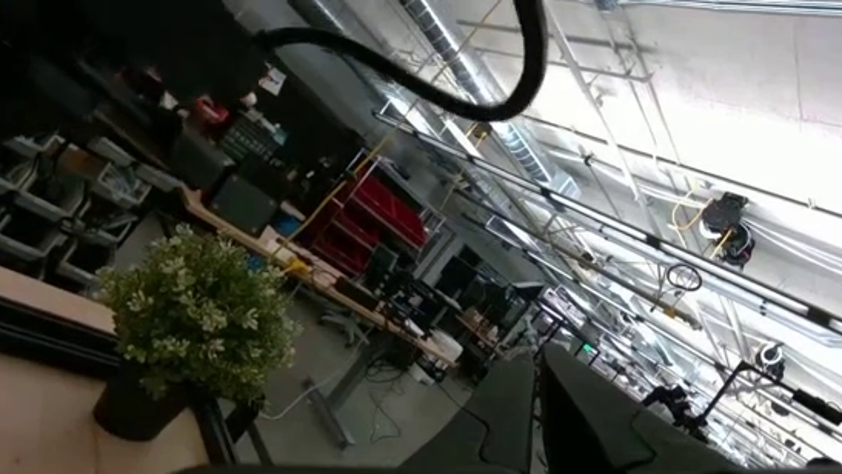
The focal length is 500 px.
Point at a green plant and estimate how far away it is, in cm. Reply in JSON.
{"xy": [205, 328], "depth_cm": 43.9}
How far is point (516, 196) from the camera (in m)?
5.266
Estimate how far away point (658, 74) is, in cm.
322.0
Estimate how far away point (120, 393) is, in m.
0.470
